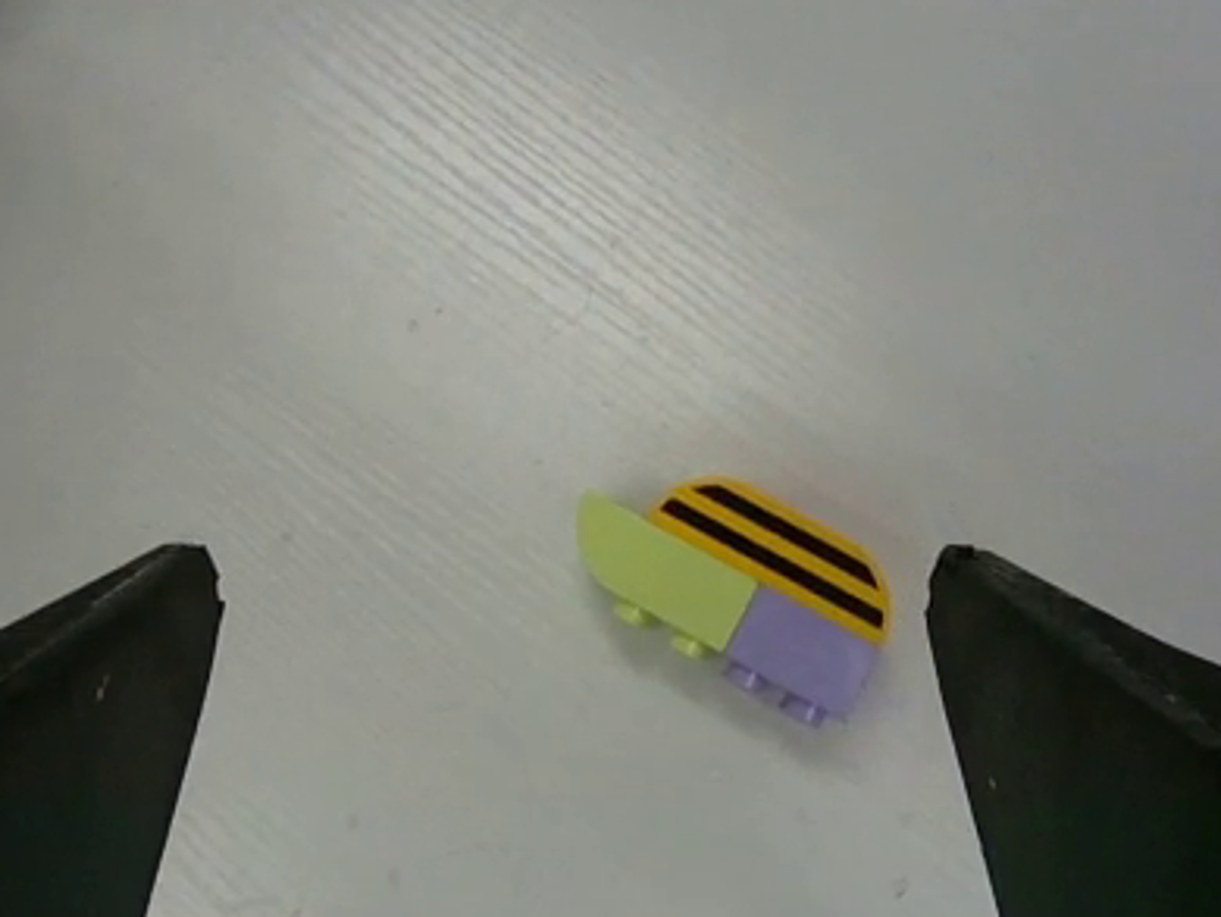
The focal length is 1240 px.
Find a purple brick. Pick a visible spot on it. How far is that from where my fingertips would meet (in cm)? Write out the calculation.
Where the fingertips would meet: at (565, 574), depth ≈ 14.9 cm
Purple brick: at (796, 658), depth ≈ 28.7 cm
Forward = object depth - fingertip depth = 28.7 - 14.9 = 13.8 cm
Right of the fingertips ≈ 5.4 cm
Down from the fingertips ≈ 3.9 cm
Distance = sqrt(forward^2 + right^2 + down^2) = sqrt(13.8^2 + 5.4^2 + 3.9^2) = 15.3 cm
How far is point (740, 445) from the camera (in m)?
0.329
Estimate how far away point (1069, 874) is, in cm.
10.6
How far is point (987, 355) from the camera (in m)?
0.328
